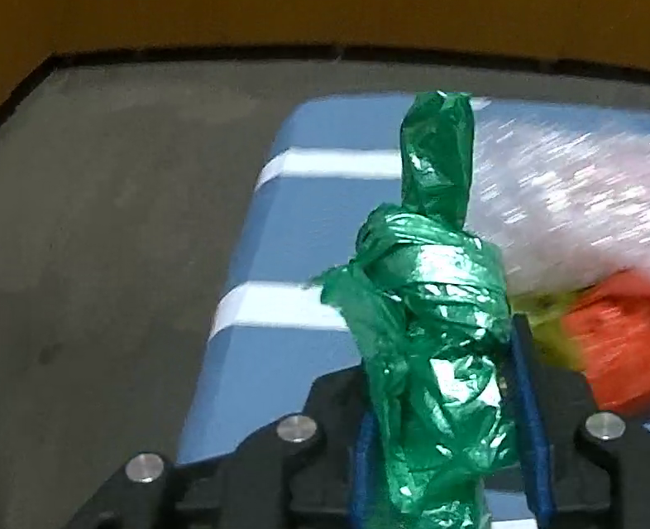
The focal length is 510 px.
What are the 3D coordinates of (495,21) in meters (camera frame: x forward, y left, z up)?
(1.401, -0.512, 0.768)

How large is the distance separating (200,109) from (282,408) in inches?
53.17

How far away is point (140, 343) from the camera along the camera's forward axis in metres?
0.896

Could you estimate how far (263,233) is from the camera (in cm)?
32.2

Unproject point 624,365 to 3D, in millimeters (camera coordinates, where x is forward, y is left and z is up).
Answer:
(180, -120, -45)

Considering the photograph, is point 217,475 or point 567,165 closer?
point 217,475

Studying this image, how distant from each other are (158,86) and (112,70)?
0.975ft

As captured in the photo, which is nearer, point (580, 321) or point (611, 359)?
point (611, 359)

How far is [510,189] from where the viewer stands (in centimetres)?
23.0

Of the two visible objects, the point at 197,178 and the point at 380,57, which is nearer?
the point at 197,178

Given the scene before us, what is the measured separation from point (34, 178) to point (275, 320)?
1.303 m

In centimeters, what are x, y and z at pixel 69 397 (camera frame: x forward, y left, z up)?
(81.9, 47.4, -24.4)

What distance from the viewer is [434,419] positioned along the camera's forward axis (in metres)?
0.095

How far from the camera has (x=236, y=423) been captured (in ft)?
0.766

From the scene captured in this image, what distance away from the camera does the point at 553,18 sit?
135.3 cm

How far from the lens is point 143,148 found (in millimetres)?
1313

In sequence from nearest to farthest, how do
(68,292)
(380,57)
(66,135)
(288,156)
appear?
(288,156) < (68,292) < (66,135) < (380,57)

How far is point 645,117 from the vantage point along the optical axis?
0.402 metres

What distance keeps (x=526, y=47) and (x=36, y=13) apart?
5.784 ft

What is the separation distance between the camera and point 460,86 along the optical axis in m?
1.465

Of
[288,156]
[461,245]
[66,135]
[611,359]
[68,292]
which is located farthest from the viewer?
[66,135]

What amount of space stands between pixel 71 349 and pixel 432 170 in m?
0.946

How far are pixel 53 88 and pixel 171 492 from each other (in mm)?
1988
